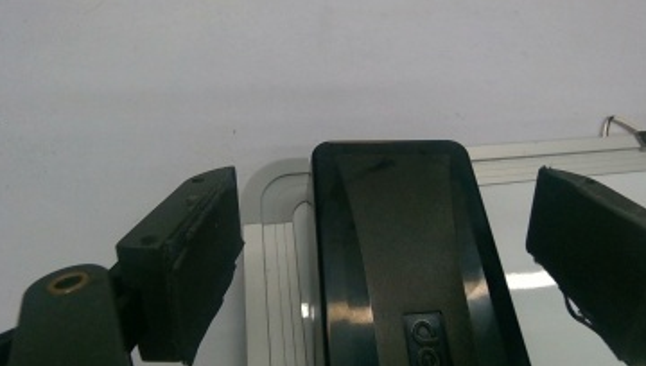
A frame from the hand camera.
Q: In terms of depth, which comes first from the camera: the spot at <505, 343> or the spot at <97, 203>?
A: the spot at <505, 343>
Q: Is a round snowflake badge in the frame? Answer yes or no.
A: no
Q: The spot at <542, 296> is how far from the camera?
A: about 132 mm
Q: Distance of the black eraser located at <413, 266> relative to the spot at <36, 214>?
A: about 134 mm
